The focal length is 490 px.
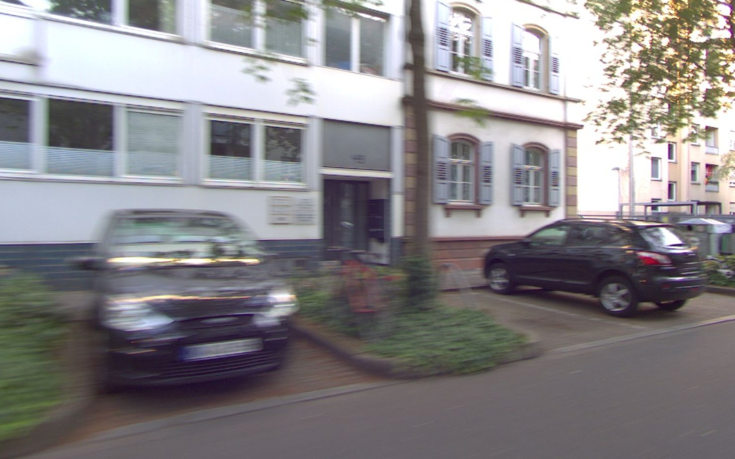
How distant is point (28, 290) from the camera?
5.30 meters

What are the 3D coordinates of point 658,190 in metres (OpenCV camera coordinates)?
(20.57, -2.65, 34.64)

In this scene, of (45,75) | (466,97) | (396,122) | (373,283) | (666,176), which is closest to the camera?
(373,283)

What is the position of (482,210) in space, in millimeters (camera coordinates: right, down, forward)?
(3419, -563, 14496)

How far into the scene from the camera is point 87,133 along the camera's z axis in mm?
13187

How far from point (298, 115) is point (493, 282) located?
227 inches

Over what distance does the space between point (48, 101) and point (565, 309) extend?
11808mm

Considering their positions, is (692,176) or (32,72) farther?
(692,176)

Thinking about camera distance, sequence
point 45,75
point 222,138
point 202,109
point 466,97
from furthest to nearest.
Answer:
point 222,138, point 202,109, point 45,75, point 466,97

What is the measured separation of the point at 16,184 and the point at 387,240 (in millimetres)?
8123

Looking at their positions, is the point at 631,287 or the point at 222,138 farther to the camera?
the point at 222,138

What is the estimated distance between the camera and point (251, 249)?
5525mm

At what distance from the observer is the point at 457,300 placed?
361 inches

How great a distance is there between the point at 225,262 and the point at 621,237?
22.0ft

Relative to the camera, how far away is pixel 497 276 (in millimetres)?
10489

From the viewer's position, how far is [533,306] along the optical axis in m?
8.76

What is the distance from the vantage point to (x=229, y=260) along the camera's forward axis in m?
4.97

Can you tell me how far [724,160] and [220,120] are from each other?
36.4 meters

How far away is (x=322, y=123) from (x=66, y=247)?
600 cm

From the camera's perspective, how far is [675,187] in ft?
119

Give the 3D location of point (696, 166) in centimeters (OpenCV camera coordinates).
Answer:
(2506, -465, 3726)

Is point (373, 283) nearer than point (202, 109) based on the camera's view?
Yes

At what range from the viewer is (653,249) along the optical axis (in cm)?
798
